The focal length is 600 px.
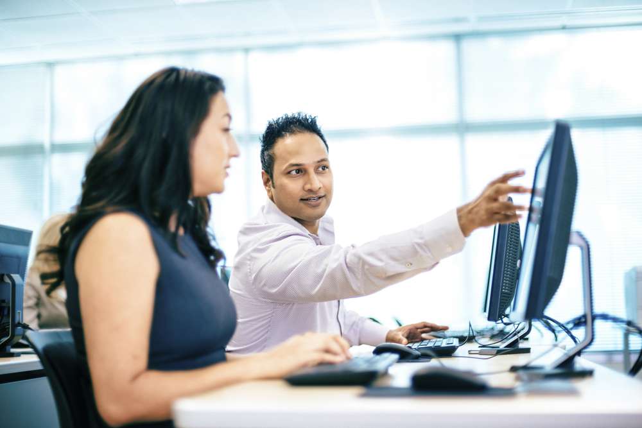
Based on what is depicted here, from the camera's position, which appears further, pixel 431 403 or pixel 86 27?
pixel 86 27

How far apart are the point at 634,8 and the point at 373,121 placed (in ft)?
7.01

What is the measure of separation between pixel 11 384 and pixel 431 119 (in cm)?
381

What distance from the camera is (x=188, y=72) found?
1.25m

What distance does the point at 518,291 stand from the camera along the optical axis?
1.28 metres

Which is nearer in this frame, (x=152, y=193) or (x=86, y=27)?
(x=152, y=193)

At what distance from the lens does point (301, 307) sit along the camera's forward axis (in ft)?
6.41

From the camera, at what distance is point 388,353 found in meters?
1.30

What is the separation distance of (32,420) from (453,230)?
1.62 metres

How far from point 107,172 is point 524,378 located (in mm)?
844

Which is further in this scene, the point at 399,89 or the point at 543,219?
the point at 399,89

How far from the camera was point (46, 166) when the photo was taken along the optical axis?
5.44 meters

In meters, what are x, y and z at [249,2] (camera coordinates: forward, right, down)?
(4.25, -0.51, -1.51)

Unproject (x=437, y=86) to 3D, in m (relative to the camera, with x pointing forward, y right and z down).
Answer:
(4.97, 0.97, -1.06)

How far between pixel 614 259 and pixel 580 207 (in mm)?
470

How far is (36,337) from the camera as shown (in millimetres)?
1154

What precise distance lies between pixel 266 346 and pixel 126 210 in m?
1.00

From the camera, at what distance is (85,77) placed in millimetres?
5457

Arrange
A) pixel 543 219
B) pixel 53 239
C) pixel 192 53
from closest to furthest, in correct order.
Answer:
1. pixel 543 219
2. pixel 53 239
3. pixel 192 53

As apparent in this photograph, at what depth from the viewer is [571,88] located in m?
4.78

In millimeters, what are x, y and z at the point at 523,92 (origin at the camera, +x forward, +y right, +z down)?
(4832, 1638, -986)

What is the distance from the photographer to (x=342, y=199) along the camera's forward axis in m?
5.00

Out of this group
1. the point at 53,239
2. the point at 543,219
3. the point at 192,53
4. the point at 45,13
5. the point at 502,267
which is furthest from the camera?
the point at 192,53
